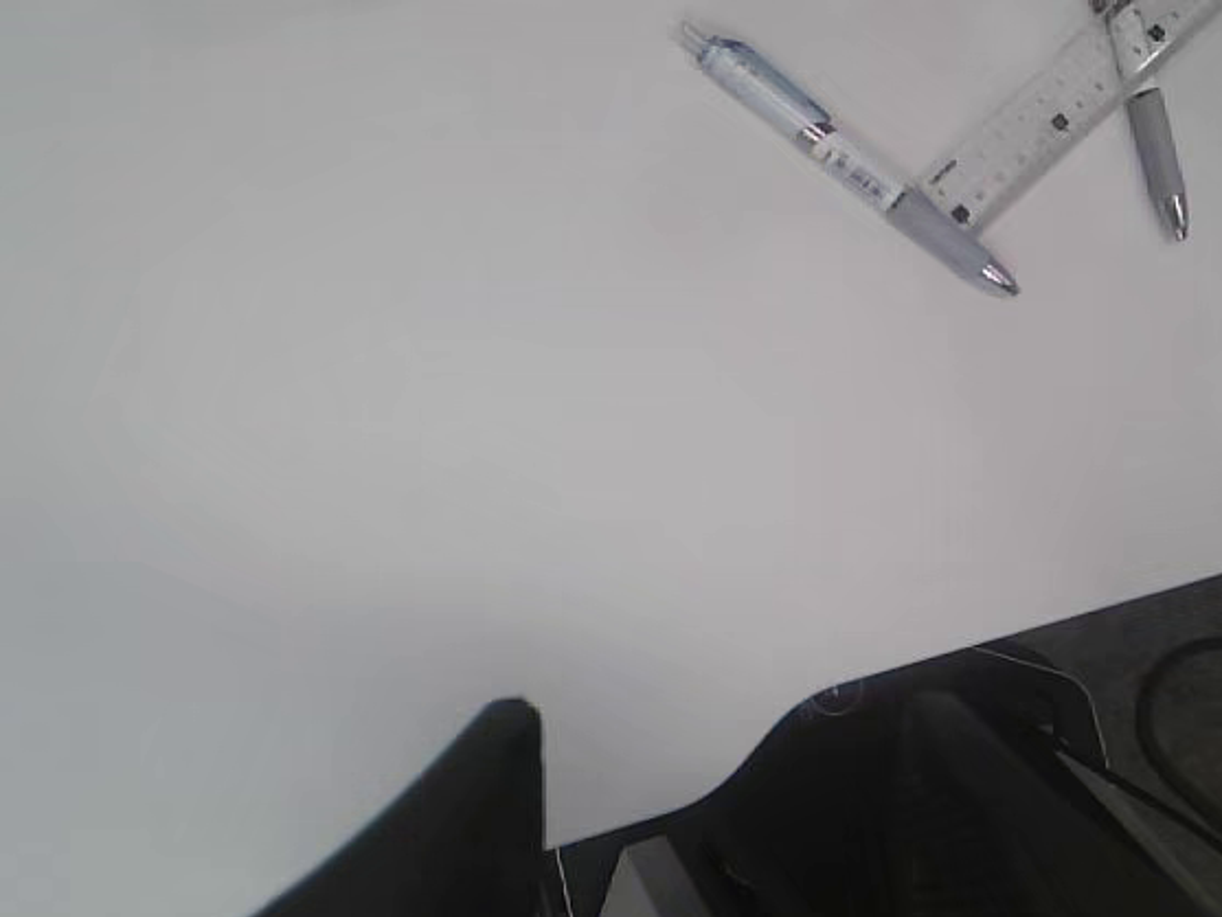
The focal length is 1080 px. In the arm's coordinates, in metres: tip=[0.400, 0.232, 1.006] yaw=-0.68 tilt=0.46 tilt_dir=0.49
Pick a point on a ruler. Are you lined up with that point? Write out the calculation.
Ruler: at (1128, 42)
Where the gripper would land: (575, 627)
Gap right in the image ≈ 0.197 m
Gap up in the image ≈ 0.212 m
Image right, in the arm's axes = (cos(yaw), sin(yaw)) = (cos(-0.68), sin(-0.68)) = (0.778, -0.629)
Image up, in the arm's axes = (-sin(yaw), cos(yaw)) = (0.629, 0.778)
Move = gap right × image right + gap up × image up = 0.197 × (0.778, -0.629) + 0.212 × (0.629, 0.778) = (0.287, 0.041) m
New position = tip + move = (0.400, 0.232) + (0.287, 0.041) = (0.687, 0.273) m
Distance to move = √(0.287² + 0.041²) = 0.290 m
Lined up (within 0.02 m)? 0.290 ≥ 0.02, so no
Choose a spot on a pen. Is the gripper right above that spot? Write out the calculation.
Pen: at (749, 77)
Where the gripper would land: (575, 627)
Gap right in the image ≈ 0.056 m
Gap up in the image ≈ 0.187 m
Image right, in the arm's axes = (cos(yaw), sin(yaw)) = (cos(-0.68), sin(-0.68)) = (0.778, -0.629)
Image up, in the arm's axes = (-sin(yaw), cos(yaw)) = (0.629, 0.778)
Move = gap right × image right + gap up × image up = 0.056 × (0.778, -0.629) + 0.187 × (0.629, 0.778) = (0.161, 0.110) m
New position = tip + move = (0.400, 0.232) + (0.161, 0.110) = (0.561, 0.342) m
Distance to move = √(0.161² + 0.110²) = 0.195 m
Lined up (within 0.02 m)? 0.195 ≥ 0.02, so no
